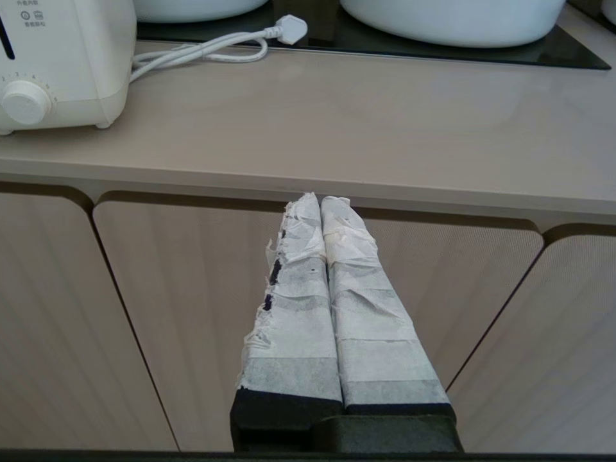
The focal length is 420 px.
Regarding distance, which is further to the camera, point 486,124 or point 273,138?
point 486,124

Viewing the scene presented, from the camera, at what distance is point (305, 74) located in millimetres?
478

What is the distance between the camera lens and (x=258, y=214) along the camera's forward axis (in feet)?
1.182

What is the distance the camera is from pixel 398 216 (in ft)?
1.198

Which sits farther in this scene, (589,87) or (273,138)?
(589,87)

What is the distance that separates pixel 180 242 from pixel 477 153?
0.928 feet

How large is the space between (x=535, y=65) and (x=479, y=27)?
0.086m

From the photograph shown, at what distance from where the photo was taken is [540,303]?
43.9 centimetres

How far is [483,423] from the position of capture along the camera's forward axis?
2.107ft

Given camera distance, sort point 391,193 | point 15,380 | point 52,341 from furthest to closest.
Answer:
point 15,380, point 52,341, point 391,193

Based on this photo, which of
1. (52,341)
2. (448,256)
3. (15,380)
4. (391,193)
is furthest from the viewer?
(15,380)

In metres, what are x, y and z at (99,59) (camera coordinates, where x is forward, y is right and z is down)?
(0.301, -0.153, -0.126)

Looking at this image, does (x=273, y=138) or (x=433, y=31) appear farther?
(x=433, y=31)

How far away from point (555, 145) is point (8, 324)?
63.5 centimetres

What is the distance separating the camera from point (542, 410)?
1.997ft

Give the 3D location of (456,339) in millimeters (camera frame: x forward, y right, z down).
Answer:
(486, 169, 124)

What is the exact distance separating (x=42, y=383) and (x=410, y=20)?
0.726 metres

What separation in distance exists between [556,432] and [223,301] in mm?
568

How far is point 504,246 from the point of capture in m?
0.383

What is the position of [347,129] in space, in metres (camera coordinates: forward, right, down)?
(0.399, 0.037, -0.095)

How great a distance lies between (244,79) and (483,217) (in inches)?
11.14

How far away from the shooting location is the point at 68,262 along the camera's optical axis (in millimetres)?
406

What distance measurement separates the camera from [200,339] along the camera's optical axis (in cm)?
49.6
